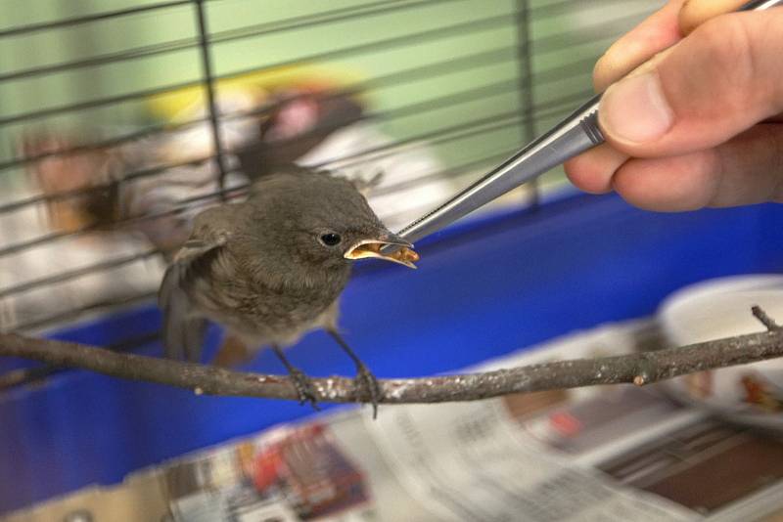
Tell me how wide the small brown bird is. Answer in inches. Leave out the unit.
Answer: 1.9
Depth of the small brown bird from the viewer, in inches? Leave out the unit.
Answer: 10.0
